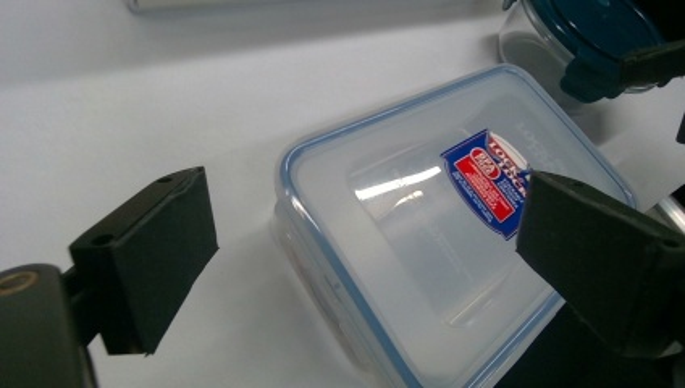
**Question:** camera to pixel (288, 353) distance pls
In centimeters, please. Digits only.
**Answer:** 17.6

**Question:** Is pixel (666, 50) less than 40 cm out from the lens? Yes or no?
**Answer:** Yes.

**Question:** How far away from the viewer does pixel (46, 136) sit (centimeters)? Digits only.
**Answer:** 18.6

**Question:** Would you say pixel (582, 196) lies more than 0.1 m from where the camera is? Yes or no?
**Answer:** No.

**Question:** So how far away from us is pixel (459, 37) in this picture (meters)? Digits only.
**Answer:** 0.349

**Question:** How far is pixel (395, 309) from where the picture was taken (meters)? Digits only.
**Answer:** 0.135

